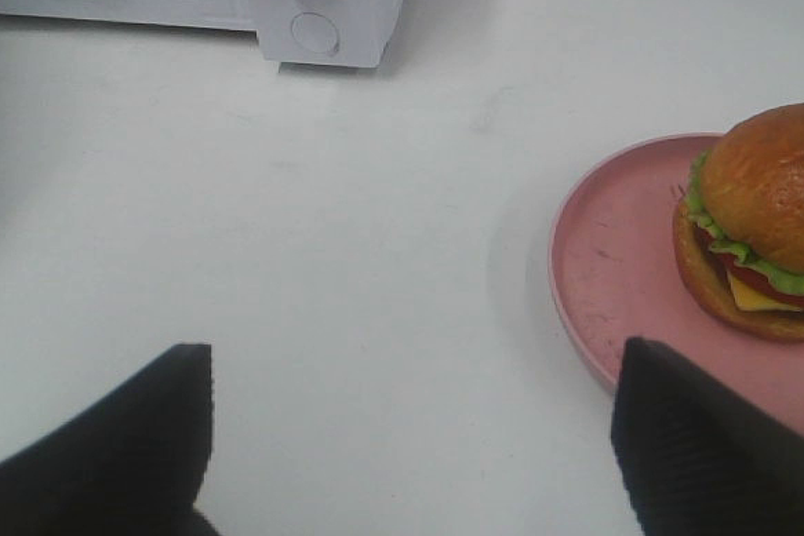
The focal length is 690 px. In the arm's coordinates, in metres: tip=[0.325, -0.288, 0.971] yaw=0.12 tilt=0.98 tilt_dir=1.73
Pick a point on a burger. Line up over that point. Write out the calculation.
Burger: pixel (772, 223)
Where the gripper would land: below the image
Error right in the image ≈ 0.159 m
Error up in the image ≈ 0.132 m
Image right, in the arm's axes = (cos(yaw), sin(yaw)) = (cos(0.12), sin(0.12)) = (0.993, 0.120)
Image up, in the arm's axes = (-sin(yaw), cos(yaw)) = (-0.120, 0.993)
Move = error right × image right + error up × image up = 0.159 × (0.993, 0.120) + 0.132 × (-0.120, 0.993) = (0.142, 0.150) m
Goal = tip + move = (0.325, -0.288) + (0.142, 0.150) = (0.467, -0.138) m
Length of the move = √(0.142² + 0.150²) = 0.207 m
Lined up before moving (within 0.02 m)? 0.207 ≥ 0.02, so no
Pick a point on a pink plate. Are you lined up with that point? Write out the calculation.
Pink plate: pixel (614, 252)
Where the gripper would land: below the image
Error right in the image ≈ 0.113 m
Error up in the image ≈ 0.174 m
Image right, in the arm's axes = (cos(yaw), sin(yaw)) = (cos(0.12), sin(0.12)) = (0.993, 0.120)
Image up, in the arm's axes = (-sin(yaw), cos(yaw)) = (-0.120, 0.993)
Move = error right × image right + error up × image up = 0.113 × (0.993, 0.120) + 0.174 × (-0.120, 0.993) = (0.091, 0.186) m
Goal = tip + move = (0.325, -0.288) + (0.091, 0.186) = (0.416, -0.102) m
Length of the move = √(0.091² + 0.186²) = 0.207 m
Lined up (within 0.02 m)? 0.207 ≥ 0.02, so no
